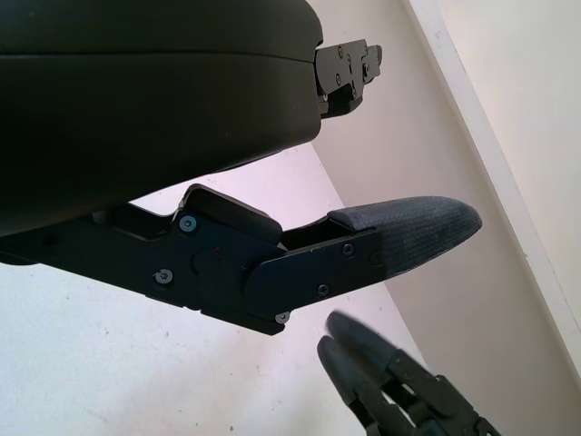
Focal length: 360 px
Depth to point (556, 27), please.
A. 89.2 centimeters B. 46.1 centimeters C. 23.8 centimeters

B.

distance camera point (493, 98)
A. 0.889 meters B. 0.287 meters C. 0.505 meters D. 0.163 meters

C.

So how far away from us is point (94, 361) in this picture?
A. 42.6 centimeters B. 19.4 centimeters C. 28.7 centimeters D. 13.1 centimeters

B.

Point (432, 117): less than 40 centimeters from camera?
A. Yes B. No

B.

